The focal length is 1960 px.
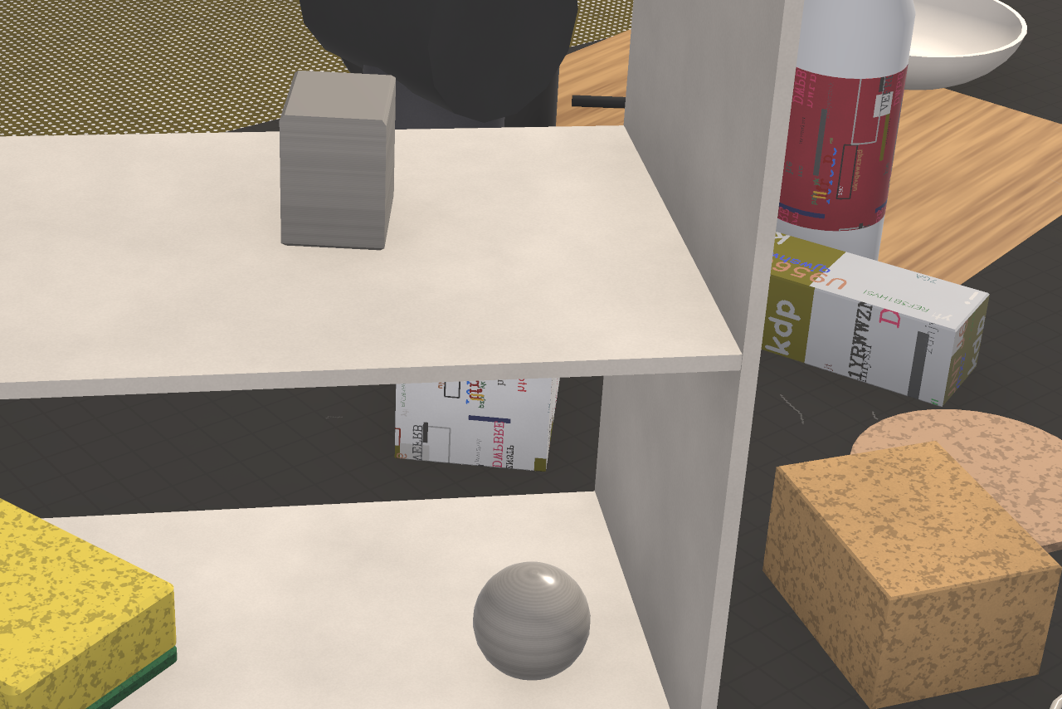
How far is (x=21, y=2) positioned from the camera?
372.0 centimetres

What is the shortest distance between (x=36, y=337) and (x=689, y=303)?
0.188 m

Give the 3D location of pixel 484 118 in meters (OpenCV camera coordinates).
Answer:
(-0.022, -0.109, 0.902)

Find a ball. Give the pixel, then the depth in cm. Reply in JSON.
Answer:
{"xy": [531, 620], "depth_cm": 64.4}

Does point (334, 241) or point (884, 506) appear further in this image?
point (884, 506)

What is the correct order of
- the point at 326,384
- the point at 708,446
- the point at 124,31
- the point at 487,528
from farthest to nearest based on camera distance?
the point at 124,31
the point at 487,528
the point at 708,446
the point at 326,384

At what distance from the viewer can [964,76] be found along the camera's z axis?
3.766 ft

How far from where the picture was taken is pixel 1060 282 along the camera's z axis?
3.161 ft

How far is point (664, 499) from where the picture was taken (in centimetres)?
65.4

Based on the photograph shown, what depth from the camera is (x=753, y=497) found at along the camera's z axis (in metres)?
0.782

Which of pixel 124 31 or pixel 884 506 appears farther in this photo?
pixel 124 31

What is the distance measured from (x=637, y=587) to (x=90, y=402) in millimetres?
260

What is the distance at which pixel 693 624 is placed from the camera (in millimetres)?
622

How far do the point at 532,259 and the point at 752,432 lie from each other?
252 mm

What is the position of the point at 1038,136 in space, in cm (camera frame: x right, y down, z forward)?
(29.1, -12.5, 112.5)

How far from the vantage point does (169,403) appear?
32.39 inches

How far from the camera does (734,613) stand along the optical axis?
28.13 inches

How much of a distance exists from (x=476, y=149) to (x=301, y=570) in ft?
0.553
